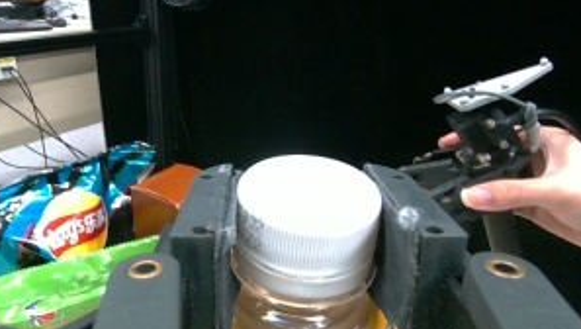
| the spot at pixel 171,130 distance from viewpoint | 59.9 in. |
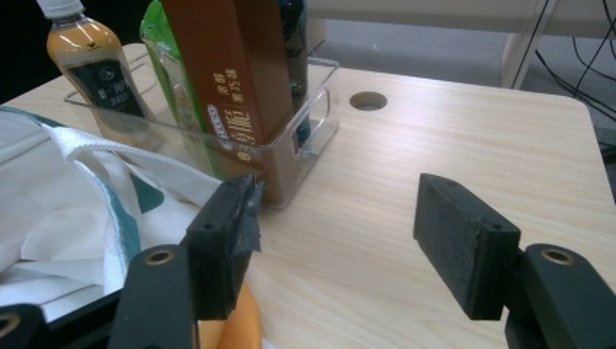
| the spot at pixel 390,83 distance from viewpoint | 17.7 in. |
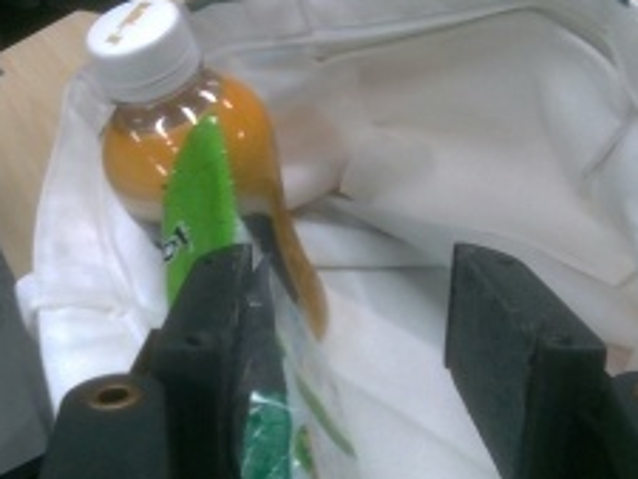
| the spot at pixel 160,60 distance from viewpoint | 6.9 in. |
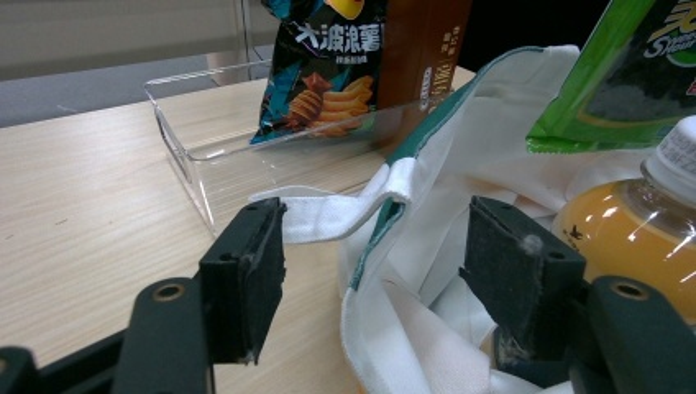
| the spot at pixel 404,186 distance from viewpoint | 5.6 in. |
